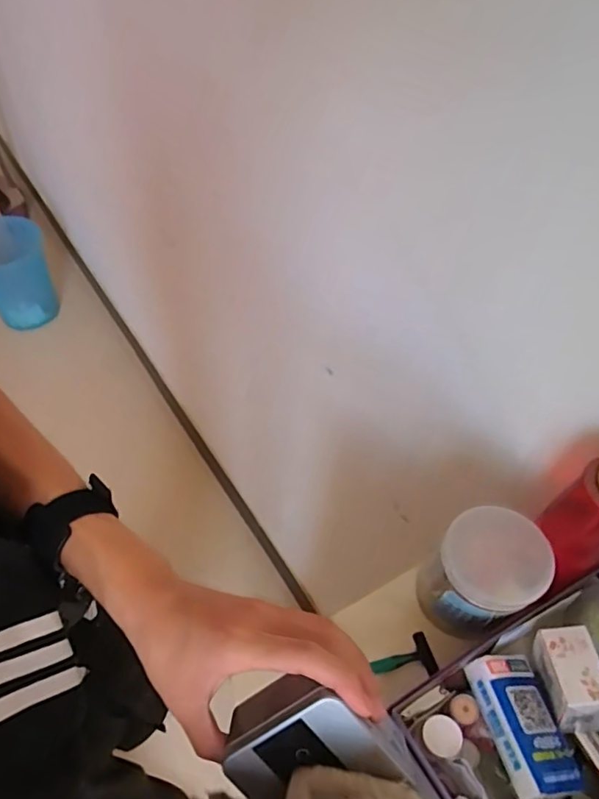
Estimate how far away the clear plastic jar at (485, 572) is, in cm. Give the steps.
Edges: (417, 574), (554, 574)
Actual span ~ 11.8 cm
Span in pixels = 554 - 417 = 137 px
Focal length ~ 560 px
Distance from the camera = focal length * actual span / span in pixels = 560 * 11.8 / 137 = 48.2 cm
